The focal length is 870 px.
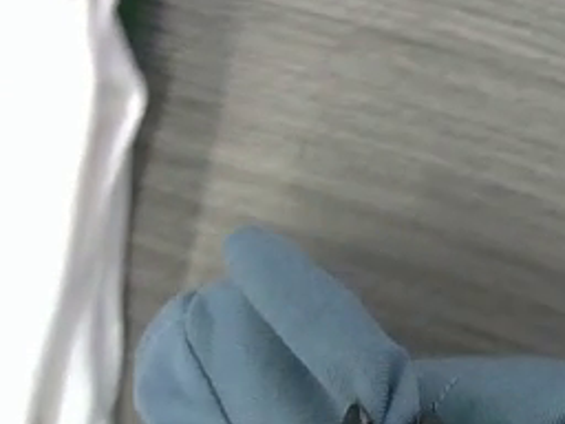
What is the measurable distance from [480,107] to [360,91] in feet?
0.099

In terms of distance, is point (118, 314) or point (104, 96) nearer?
point (104, 96)

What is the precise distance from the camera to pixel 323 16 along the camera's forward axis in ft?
0.738

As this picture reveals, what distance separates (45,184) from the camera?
8.03 inches

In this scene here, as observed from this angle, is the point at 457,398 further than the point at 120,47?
No

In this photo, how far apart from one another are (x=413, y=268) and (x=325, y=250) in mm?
23

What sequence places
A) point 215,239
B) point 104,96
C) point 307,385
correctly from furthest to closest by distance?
1. point 215,239
2. point 104,96
3. point 307,385

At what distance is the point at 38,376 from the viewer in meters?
0.205

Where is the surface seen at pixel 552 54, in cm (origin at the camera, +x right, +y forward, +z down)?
(6.5, 20.8, -3.8)

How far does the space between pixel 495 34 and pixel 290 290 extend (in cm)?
9.1

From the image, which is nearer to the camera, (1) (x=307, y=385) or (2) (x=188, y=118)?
(1) (x=307, y=385)

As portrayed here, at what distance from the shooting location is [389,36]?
0.220m

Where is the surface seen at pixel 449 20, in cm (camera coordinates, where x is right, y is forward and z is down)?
(4.1, 21.6, -4.6)

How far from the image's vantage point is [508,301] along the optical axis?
20.9 cm

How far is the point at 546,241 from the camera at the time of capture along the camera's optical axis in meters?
0.207

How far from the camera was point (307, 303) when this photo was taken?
0.523 ft

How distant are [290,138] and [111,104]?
0.044 meters

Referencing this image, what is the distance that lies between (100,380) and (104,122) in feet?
0.216

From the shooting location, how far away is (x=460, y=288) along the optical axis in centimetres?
21.3

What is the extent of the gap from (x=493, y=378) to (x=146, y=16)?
131 millimetres

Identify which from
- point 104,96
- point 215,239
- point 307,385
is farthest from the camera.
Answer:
point 215,239

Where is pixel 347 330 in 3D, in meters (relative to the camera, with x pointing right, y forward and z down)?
(0.012, 0.152, 0.021)

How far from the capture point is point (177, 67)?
9.29 inches
